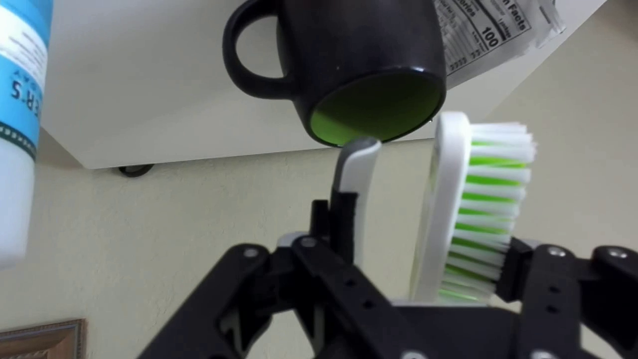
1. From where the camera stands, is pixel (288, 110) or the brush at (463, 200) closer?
brush at (463, 200)
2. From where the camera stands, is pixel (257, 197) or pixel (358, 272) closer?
pixel (358, 272)
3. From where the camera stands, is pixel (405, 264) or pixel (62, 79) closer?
pixel (62, 79)
